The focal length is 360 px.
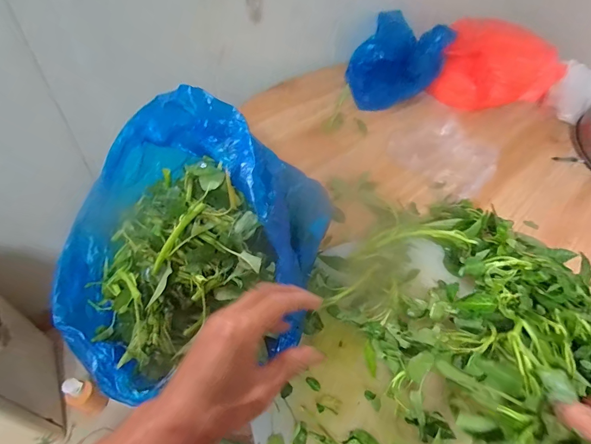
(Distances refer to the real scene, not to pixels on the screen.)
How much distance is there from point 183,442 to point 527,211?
0.683m

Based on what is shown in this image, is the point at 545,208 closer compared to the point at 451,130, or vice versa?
the point at 545,208

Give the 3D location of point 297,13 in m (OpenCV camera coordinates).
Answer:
(0.006, -0.490, 0.850)

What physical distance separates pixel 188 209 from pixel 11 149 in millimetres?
920

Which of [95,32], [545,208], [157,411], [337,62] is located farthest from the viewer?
[337,62]

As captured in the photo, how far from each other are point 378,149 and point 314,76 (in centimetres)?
34.0

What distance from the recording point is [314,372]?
0.435 metres

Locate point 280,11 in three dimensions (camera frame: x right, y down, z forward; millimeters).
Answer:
(-33, -483, 831)

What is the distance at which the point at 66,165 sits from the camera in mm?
1191

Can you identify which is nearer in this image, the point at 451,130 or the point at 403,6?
the point at 451,130

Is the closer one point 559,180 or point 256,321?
point 256,321

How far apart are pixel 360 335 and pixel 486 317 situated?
0.155 meters

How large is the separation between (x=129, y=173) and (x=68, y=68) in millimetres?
470

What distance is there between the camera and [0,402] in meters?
0.876

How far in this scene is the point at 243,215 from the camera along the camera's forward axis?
436mm

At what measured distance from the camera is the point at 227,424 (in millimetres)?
258

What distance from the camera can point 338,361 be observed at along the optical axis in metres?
0.445

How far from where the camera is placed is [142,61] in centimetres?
87.2

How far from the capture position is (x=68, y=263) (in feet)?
1.381

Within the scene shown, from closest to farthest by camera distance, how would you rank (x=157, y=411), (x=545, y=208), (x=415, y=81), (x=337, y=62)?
(x=157, y=411), (x=545, y=208), (x=415, y=81), (x=337, y=62)

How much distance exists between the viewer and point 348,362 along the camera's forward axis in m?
0.444

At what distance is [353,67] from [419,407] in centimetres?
79.4

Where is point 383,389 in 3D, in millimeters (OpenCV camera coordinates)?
(104, 197, 421)
